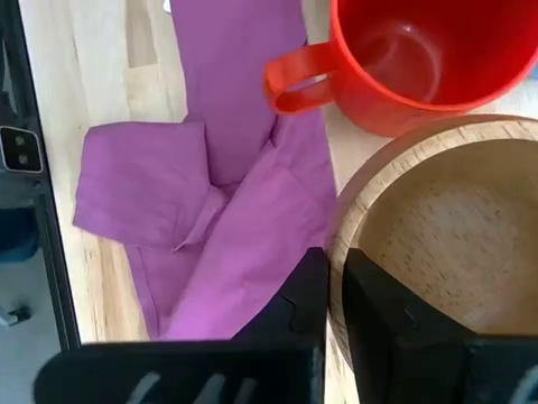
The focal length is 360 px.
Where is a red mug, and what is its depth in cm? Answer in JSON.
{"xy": [419, 60], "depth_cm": 22.3}
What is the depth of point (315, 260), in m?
0.10
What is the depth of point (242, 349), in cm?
3.5
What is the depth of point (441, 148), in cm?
9.3
